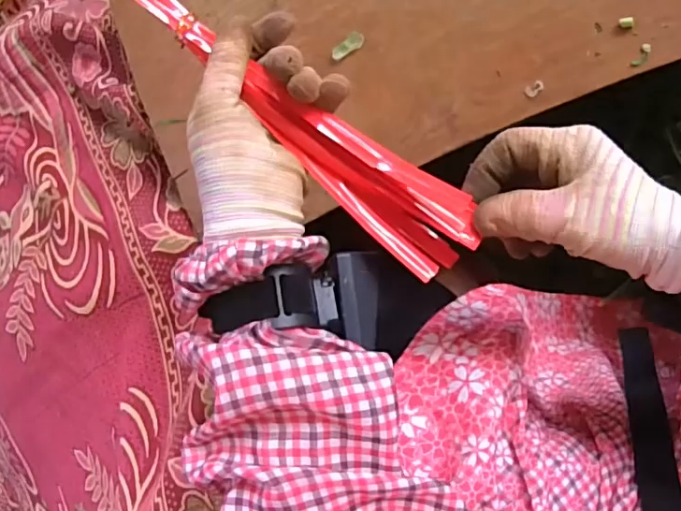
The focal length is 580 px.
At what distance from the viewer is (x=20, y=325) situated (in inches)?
22.66

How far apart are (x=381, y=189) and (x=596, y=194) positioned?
0.121 m

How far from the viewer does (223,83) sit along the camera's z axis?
32.2 centimetres

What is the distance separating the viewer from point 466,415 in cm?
34.7

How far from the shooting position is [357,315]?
0.349m

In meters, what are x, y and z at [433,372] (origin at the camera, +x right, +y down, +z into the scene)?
(0.062, 0.079, 0.378)

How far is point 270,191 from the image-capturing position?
1.067 ft

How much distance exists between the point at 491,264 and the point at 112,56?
1.730ft

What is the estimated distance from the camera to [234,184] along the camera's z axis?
0.315 meters

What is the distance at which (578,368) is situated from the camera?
512 mm

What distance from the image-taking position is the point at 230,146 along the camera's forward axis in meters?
0.315

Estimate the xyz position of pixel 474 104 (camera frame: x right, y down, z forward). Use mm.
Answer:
(96, -115, 414)

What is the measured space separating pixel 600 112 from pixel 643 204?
37.7cm

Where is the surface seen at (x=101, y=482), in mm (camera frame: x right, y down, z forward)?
(-266, 224, 539)

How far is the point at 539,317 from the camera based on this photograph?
0.560 meters

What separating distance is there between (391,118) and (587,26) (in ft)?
0.545
